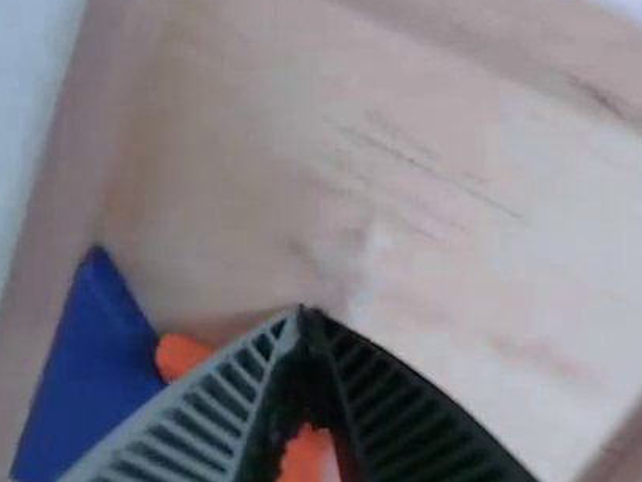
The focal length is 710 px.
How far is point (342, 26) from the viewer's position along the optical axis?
0.097 m

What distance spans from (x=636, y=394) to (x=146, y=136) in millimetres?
92

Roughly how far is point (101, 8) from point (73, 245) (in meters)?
0.038

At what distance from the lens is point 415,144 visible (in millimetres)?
104

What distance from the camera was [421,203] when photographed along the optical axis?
0.109 meters

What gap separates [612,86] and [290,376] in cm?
6.5

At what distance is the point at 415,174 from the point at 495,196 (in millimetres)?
13

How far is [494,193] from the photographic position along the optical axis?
10.7cm

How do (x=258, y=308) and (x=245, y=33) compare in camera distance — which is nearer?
(x=245, y=33)

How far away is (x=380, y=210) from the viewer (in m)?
0.110

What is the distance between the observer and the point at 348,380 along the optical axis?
106mm

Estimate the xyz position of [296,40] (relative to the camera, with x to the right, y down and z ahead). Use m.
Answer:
(-0.003, -0.028, 0.098)

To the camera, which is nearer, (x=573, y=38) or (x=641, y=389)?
(x=573, y=38)

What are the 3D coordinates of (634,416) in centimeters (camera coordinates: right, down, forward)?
(5.5, 3.1, 12.5)

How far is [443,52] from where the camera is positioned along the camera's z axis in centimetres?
9.8

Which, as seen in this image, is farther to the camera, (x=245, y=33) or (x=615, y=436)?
(x=615, y=436)

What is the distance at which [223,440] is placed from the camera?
97 mm

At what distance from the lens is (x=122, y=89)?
0.103 m

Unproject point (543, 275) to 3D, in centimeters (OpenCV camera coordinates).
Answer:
(3.5, 0.6, 11.3)

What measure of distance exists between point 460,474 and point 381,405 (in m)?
0.015

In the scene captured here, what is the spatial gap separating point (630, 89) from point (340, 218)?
0.046m
